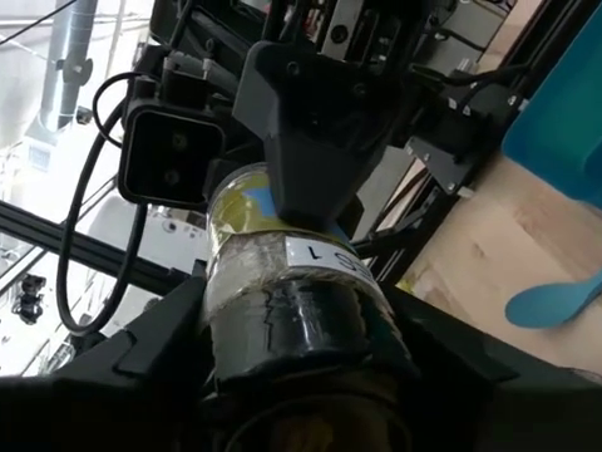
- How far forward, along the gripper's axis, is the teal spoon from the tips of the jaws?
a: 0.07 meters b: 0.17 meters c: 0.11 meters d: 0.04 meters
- b
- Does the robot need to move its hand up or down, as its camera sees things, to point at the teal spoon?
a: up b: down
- b
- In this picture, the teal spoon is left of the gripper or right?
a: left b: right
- b
